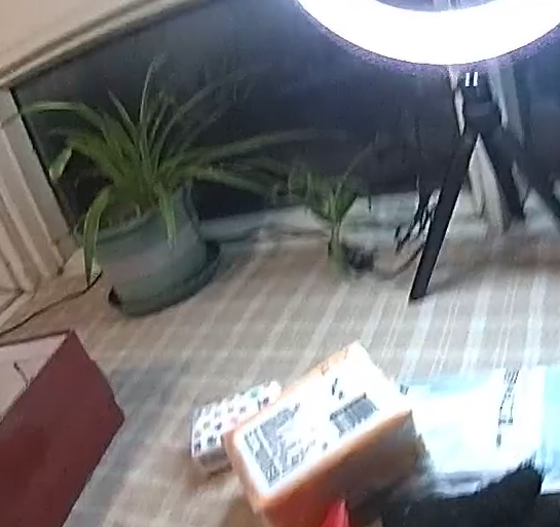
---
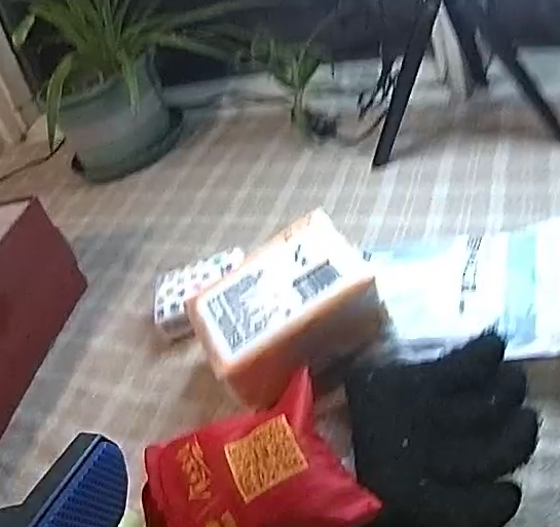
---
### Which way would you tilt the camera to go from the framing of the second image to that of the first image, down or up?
Up

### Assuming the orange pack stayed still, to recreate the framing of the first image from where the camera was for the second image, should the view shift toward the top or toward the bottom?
Toward the top

